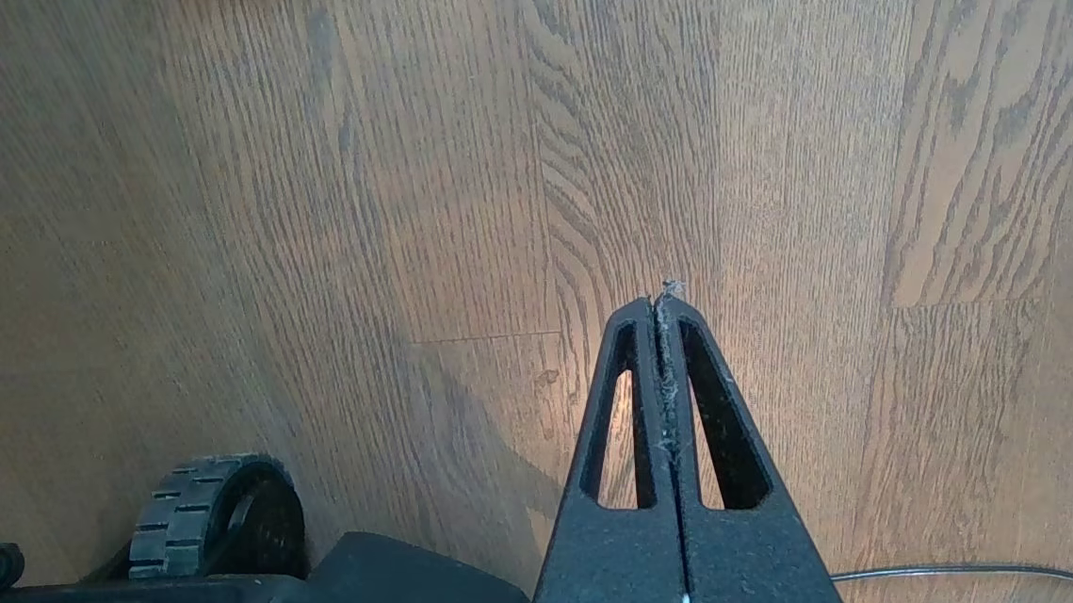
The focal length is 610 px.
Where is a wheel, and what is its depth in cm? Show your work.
Location: (219, 519)
Edges: (139, 516), (301, 515)
Size in the image = √((301 - 139)² + (516 - 515)²) = 162 px
Actual size ≈ 12.2 cm
Depth = focal length · actual size / size in the image = 610 · 12.2 / 162 = 45.9 cm
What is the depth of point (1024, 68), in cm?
39.9
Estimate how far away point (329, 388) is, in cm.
50.8
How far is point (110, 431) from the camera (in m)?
0.527
